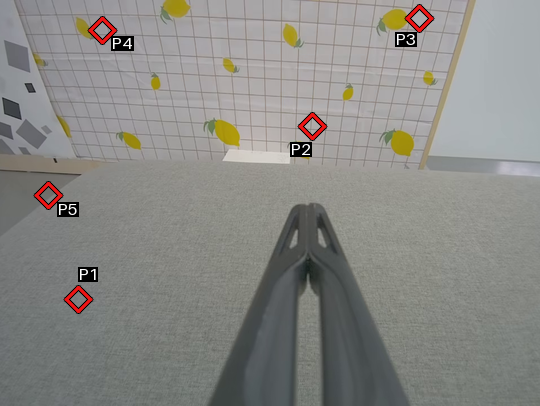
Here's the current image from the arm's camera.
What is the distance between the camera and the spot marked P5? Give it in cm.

105.7 centimeters.

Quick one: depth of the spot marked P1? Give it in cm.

24.3 centimeters.

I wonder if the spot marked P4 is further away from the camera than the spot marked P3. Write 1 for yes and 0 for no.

1

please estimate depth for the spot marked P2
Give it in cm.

90.0 centimeters.

